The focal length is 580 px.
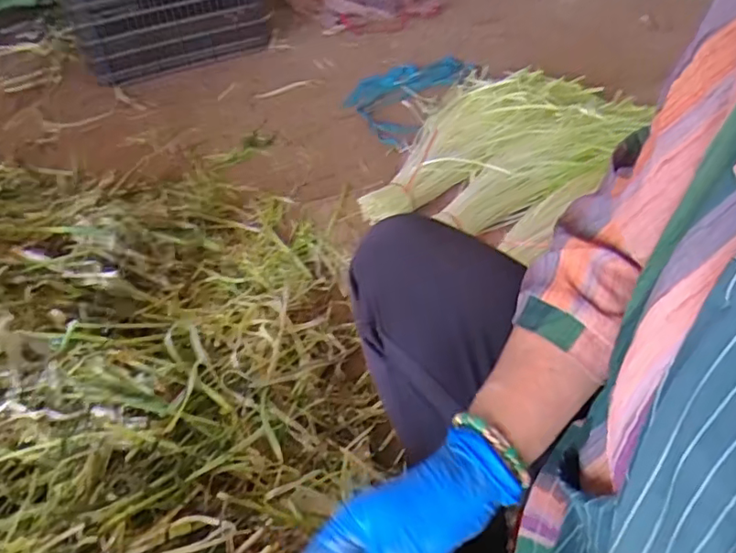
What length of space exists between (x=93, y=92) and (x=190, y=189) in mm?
469

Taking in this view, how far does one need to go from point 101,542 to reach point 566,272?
51.8 centimetres

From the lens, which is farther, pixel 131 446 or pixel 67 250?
pixel 67 250

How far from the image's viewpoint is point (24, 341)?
79.1cm

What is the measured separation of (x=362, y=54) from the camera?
1597 mm

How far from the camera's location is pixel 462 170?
1137 mm

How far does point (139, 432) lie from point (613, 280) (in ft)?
1.90

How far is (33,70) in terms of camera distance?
57.64 inches

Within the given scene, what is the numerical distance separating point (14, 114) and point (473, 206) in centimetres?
109.8

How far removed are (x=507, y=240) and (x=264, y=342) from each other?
0.44 meters

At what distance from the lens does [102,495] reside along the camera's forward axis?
2.153ft

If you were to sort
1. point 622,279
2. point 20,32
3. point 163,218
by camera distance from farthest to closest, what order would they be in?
point 20,32 → point 163,218 → point 622,279

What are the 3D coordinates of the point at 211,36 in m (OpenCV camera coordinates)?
(-0.413, -0.632, 1.512)

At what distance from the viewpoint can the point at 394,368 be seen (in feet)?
1.68

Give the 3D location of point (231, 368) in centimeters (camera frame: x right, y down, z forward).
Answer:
(-19.4, 13.1, 81.7)

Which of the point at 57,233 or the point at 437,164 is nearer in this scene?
the point at 57,233

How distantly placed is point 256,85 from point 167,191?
0.46 m

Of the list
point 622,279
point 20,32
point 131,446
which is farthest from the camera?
point 20,32

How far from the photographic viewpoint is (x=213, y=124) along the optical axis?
1360mm

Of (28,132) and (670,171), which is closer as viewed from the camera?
(670,171)

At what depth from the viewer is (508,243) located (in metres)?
0.96

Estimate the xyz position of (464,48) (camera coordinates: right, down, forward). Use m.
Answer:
(0.276, -0.649, 1.641)

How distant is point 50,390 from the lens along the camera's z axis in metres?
0.77
